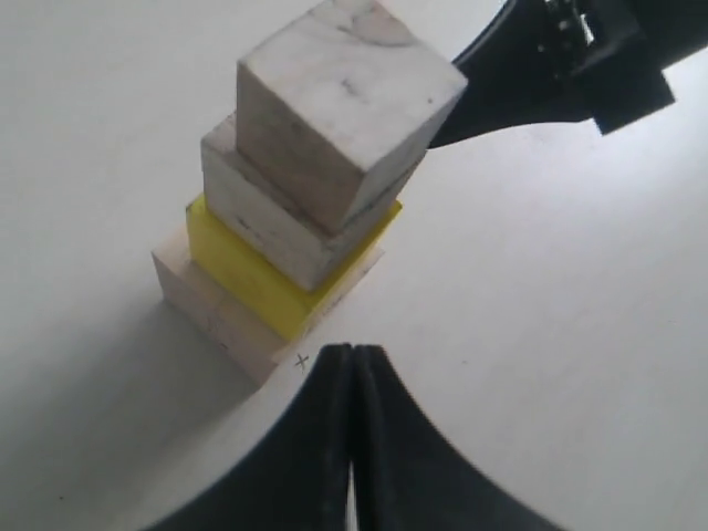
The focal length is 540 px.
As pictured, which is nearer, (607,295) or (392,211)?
(392,211)

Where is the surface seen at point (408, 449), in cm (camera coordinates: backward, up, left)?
(-7.7, -2.9, -0.8)

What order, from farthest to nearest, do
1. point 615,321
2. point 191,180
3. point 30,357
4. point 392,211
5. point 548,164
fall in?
point 548,164 > point 615,321 > point 191,180 > point 30,357 > point 392,211

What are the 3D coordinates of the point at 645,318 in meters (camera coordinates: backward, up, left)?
(-0.397, -0.056, -0.212)

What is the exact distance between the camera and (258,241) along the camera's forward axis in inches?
7.43

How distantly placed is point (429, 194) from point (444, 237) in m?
0.034

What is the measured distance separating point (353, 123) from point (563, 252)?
12.60 inches

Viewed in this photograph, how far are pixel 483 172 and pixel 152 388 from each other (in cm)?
27.2

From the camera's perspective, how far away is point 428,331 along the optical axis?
35.2cm

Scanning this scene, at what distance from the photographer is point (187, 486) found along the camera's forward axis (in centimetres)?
28.7

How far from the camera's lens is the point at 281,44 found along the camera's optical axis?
127 mm

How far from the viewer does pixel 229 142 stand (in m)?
0.157

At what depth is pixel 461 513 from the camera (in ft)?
0.201

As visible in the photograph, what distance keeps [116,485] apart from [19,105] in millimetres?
236

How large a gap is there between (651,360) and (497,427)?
0.430 feet

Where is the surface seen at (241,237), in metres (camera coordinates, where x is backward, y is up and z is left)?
(-0.197, 0.001, 0.040)

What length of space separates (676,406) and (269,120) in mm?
371

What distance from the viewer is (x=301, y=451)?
0.076 meters

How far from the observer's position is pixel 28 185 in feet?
1.074

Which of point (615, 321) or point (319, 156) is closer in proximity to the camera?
point (319, 156)

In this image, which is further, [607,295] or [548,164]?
[548,164]

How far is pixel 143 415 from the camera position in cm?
29.5

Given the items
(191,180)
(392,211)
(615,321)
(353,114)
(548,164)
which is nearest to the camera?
(353,114)
